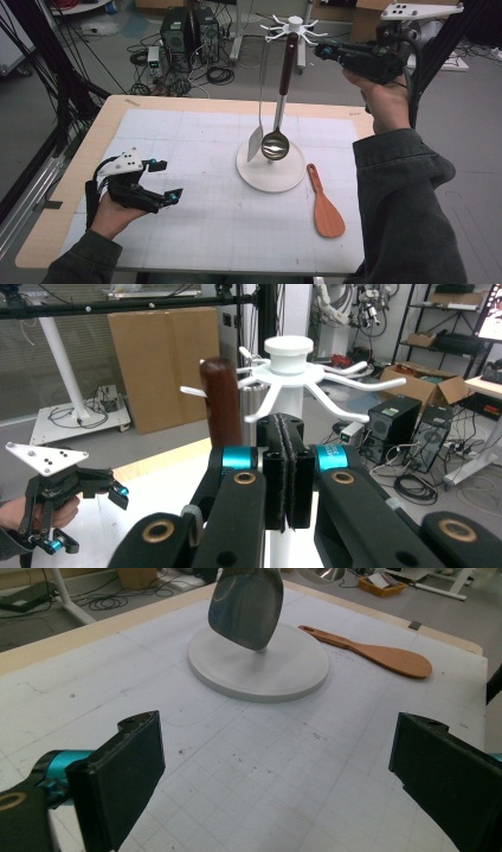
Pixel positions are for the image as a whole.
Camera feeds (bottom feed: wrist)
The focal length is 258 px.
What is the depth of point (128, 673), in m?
0.33
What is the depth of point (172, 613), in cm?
46.4
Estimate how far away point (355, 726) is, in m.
0.30
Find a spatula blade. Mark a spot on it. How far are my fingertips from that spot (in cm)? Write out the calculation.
Where the fingertips would meet: pixel (272, 726), depth ≈ 11.4 cm
Spatula blade: pixel (247, 606), depth ≈ 27.9 cm
Forward = object depth - fingertip depth = 27.9 - 11.4 = 16.5 cm
Right of the fingertips ≈ -1.4 cm
Down from the fingertips ≈ -12.0 cm
Straight-line distance = √(forward² + right² + down²) = √(16.5² + (-1.4)² + (-12.0)²) = 20.5 cm
